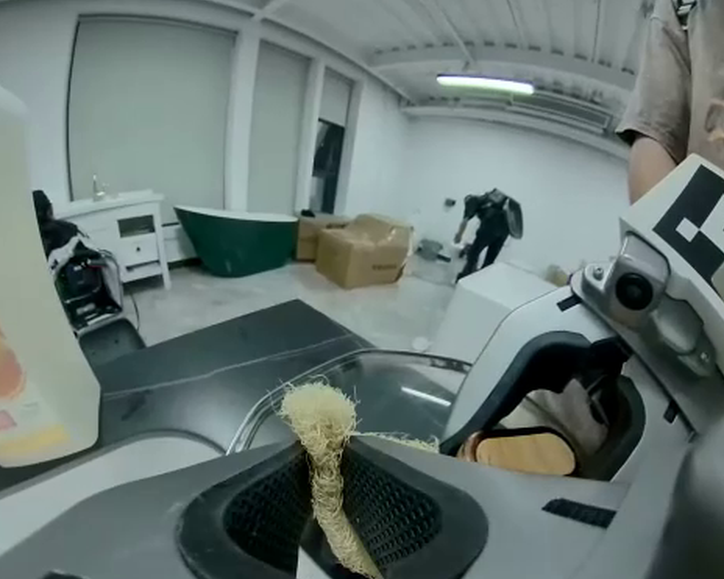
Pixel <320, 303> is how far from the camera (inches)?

About 80.8 in.

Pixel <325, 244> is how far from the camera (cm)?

About 253.4 cm.

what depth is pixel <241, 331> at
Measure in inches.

About 9.4 in.

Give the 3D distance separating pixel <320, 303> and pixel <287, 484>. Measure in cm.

About 201.1 cm.

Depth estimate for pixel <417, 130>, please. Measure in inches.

About 165.9 in.

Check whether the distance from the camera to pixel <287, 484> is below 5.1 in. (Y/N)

Y.

